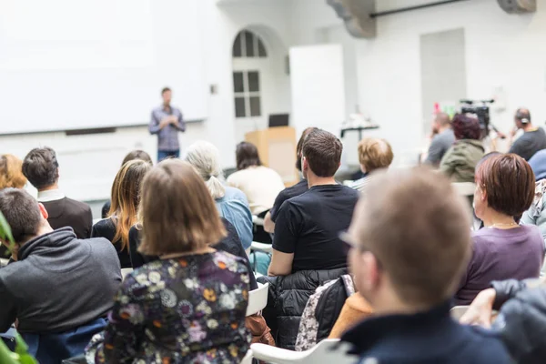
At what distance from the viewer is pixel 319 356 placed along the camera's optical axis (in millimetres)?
2340

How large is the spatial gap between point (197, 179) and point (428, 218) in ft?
3.20

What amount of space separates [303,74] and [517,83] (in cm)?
331

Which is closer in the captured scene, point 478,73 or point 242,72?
point 478,73

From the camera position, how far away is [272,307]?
3.07m

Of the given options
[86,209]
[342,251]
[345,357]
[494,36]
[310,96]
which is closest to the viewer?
[345,357]

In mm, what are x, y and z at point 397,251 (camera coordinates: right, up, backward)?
(191, -107, -1118)

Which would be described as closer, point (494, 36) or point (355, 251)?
point (355, 251)

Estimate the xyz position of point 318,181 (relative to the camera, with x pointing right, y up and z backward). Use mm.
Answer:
(203, 2, -3213)

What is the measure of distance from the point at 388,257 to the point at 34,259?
1.72 metres

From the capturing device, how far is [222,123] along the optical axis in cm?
1159

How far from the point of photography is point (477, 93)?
9.62 m

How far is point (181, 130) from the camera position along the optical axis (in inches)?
395

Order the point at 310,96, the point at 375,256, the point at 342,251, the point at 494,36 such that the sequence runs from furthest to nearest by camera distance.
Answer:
the point at 310,96 > the point at 494,36 > the point at 342,251 > the point at 375,256

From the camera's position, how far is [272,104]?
12.8 metres

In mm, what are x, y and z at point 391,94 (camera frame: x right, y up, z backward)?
(1805, 1335, -11055)

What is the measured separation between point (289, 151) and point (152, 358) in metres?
9.37

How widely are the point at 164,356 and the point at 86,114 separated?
8.79 meters

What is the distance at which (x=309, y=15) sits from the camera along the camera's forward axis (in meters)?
12.3

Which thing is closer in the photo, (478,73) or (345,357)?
(345,357)

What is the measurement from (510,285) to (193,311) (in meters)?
0.78

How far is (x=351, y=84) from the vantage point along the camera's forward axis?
1233 cm

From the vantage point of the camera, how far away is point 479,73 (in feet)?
31.4
